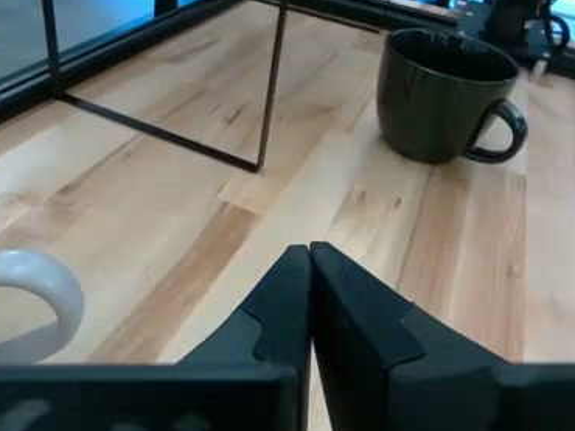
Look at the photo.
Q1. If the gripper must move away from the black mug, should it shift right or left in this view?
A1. Left

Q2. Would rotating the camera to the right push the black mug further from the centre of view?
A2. No

